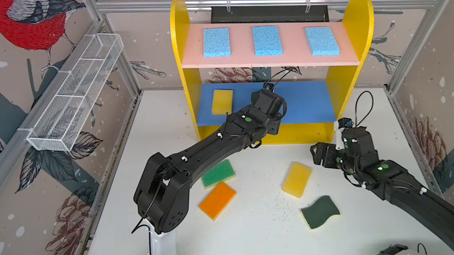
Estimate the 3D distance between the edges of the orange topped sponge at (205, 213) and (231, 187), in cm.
11.9
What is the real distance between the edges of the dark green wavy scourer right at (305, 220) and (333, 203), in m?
0.11
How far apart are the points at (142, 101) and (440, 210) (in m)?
1.12
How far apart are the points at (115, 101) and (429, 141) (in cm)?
125.8
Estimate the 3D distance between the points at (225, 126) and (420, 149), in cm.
88.8
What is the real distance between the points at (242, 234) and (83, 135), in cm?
62.3
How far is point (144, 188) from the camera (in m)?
0.51
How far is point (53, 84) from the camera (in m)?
0.74
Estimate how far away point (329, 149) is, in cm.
75.1
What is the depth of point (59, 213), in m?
0.79
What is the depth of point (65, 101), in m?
0.76
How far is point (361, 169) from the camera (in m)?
0.64
